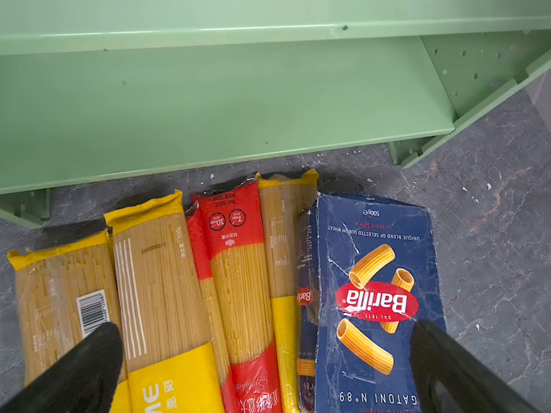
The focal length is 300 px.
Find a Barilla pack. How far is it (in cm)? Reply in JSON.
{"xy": [368, 266], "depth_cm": 30.9}
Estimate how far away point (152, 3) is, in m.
0.142
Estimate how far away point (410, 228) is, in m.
0.328
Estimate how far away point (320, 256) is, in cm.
29.8
